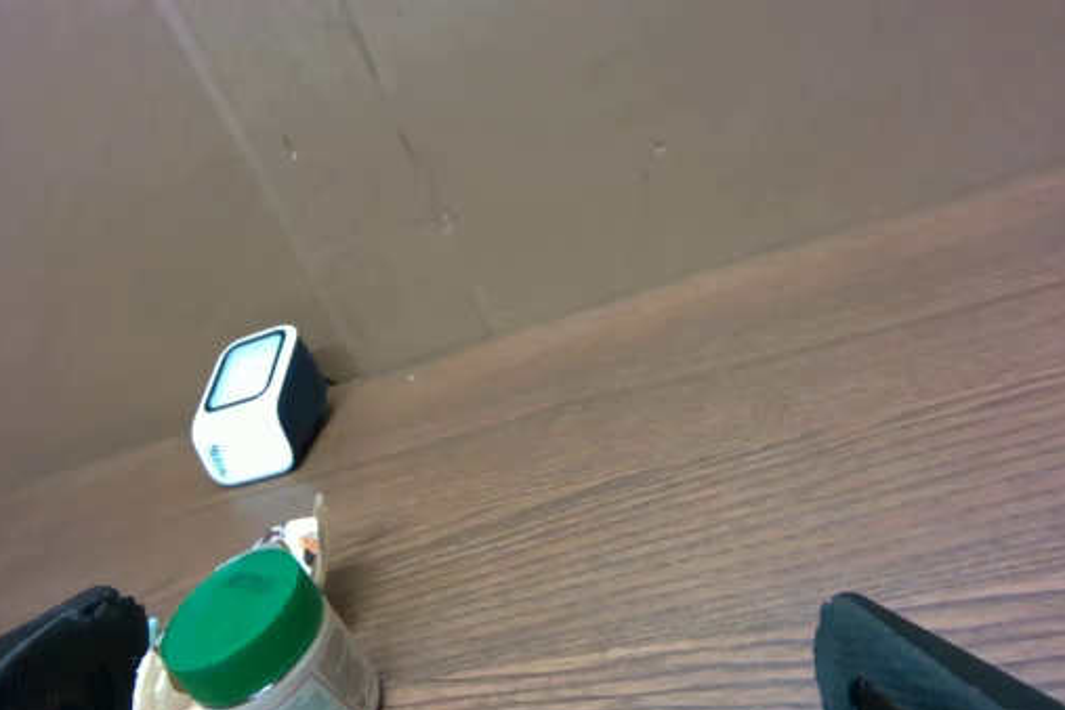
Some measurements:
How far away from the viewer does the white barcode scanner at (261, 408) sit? Approx. 56 centimetres
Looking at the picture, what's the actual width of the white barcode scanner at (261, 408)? Approx. 12 centimetres
